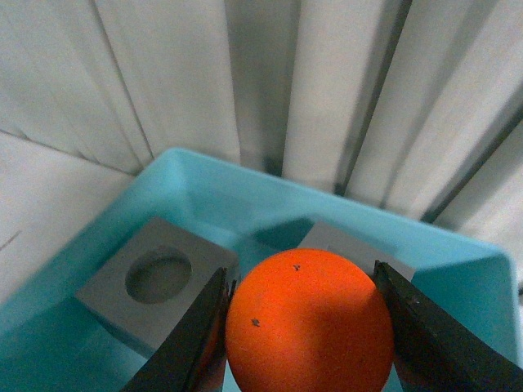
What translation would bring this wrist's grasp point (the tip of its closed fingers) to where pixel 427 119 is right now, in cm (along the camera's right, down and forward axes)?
(10.4, -7.7, 11.8)

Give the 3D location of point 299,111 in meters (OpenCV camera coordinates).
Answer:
(0.029, -0.069, 0.254)

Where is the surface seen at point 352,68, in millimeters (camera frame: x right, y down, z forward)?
(62, -91, 224)

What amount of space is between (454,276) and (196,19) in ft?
0.971

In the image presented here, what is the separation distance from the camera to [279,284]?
86mm

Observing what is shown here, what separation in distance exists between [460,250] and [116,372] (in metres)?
0.310

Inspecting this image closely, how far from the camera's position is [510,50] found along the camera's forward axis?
17.2 centimetres

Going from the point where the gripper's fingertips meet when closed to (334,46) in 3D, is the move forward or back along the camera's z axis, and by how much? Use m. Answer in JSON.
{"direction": "forward", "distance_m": 0.112}

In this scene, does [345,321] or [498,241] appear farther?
[498,241]

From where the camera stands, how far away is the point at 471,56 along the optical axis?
180 mm

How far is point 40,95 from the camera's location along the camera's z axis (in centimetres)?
38.9

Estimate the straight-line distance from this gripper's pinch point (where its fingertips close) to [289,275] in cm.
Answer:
1.3

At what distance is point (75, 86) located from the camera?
0.350 meters

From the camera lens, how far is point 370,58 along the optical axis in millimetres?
219

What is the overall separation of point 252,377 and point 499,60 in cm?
20.4

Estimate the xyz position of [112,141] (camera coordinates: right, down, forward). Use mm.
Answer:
(-185, -72, 401)

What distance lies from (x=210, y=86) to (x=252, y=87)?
37 mm

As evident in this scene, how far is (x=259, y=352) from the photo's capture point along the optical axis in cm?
7.8

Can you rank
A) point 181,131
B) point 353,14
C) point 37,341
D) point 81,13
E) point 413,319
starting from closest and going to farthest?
point 413,319, point 353,14, point 37,341, point 81,13, point 181,131

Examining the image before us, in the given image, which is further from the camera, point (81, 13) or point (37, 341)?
point (81, 13)

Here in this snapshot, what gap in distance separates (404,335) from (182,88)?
27.7 centimetres

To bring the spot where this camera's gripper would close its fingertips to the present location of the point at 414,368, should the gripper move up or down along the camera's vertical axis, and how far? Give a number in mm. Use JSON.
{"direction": "down", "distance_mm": 17}

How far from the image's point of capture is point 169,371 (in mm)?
62

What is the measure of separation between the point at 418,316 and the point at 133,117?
347 millimetres

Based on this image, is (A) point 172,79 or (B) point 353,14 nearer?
(B) point 353,14

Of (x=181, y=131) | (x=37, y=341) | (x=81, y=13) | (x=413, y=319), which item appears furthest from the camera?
(x=181, y=131)

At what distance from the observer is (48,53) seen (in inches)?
12.86
